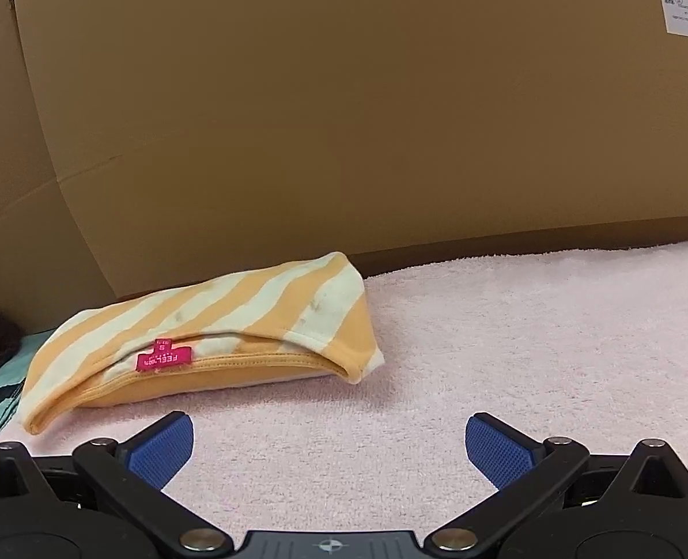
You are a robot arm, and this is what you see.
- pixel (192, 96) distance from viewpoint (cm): 34
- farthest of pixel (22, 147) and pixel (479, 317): pixel (22, 147)
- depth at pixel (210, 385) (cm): 25
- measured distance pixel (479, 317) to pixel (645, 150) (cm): 22
